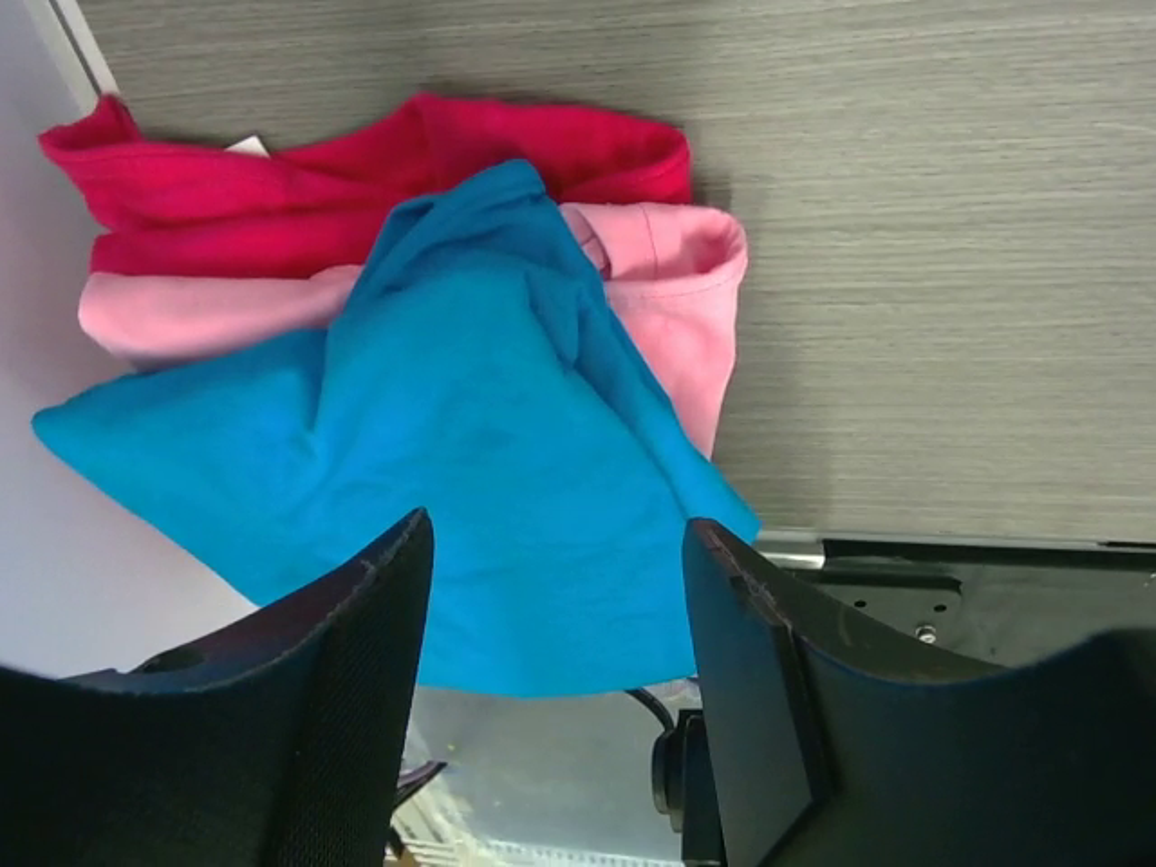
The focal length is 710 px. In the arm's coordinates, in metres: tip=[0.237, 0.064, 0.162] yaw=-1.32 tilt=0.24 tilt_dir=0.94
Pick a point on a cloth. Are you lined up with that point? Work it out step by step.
Cloth: at (183, 208)
Spot straight below the gripper: (609, 314)
Gap right in the picture: about -0.166 m
Gap up in the picture: about 0.005 m
Picture right, in the arm's axes = (cos(yaw), sin(yaw)) = (cos(-1.32), sin(-1.32)) = (0.248, -0.969)
Picture up, in the arm's axes = (-sin(yaw), cos(yaw)) = (0.969, 0.248)
Move = gap right * picture right + gap up * picture up = -0.166 * (0.248, -0.969) + 0.005 * (0.969, 0.248) = (-0.036, 0.162) m
Target = tip + move = (0.237, 0.064) + (-0.036, 0.162) = (0.201, 0.226) m
Length of the move = sqrt((-0.036)^2 + 0.162^2) = 0.166 m
Lined up (within 0.02 m)? 0.166 >= 0.02, so no
